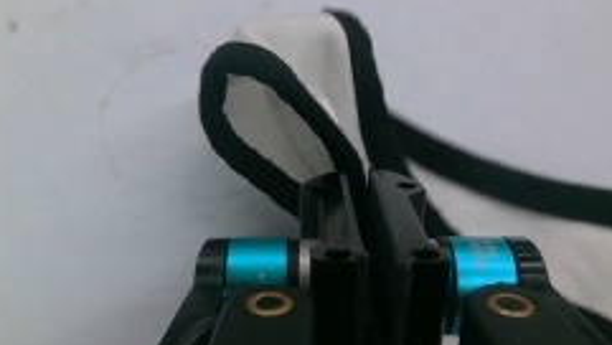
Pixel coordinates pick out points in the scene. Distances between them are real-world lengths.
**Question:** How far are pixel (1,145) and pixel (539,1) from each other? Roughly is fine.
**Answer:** 17 centimeters

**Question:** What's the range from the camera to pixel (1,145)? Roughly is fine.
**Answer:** 14 centimeters

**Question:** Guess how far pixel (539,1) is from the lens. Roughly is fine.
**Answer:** 19 centimeters

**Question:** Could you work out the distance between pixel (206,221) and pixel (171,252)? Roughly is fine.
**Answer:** 1 centimeter

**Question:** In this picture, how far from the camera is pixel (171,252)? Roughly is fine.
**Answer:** 12 centimeters

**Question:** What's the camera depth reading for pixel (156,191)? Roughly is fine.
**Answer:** 13 centimeters

